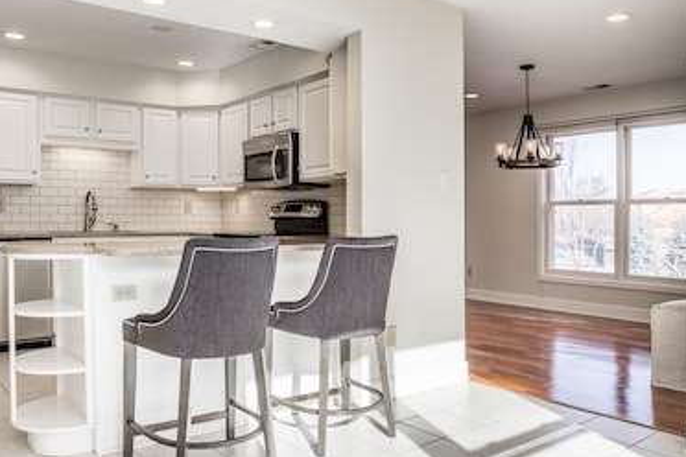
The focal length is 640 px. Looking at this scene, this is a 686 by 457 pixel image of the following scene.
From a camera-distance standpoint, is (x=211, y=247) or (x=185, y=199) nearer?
(x=211, y=247)

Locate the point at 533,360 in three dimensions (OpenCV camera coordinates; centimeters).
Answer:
(144, 99, 479)

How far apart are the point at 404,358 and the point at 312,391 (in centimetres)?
60

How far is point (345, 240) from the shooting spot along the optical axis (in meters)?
2.85

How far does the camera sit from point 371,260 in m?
2.93

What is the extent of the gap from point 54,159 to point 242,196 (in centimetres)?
174

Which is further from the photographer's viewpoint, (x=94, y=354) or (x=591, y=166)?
(x=591, y=166)

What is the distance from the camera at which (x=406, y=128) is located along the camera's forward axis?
3.91m

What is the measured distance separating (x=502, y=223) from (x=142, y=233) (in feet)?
14.2

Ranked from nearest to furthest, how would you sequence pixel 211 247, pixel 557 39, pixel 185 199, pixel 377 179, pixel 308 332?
pixel 211 247, pixel 308 332, pixel 377 179, pixel 557 39, pixel 185 199

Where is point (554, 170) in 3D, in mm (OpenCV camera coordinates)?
(2513, -691, 7513)

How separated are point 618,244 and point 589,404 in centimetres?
368

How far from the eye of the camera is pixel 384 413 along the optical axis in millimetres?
3298

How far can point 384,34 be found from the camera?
3791mm

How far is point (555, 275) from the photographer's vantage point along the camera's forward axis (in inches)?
294

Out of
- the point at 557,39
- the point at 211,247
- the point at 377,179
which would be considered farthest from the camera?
the point at 557,39

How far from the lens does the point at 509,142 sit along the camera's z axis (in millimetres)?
7910

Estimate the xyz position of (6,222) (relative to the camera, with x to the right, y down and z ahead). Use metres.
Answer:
(-2.90, -0.06, 5.65)

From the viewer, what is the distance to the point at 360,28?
369 centimetres

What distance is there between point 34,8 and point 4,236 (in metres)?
1.76

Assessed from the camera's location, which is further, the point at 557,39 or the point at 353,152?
the point at 557,39

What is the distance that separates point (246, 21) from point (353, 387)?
2.16m

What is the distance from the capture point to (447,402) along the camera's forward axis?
12.1 ft
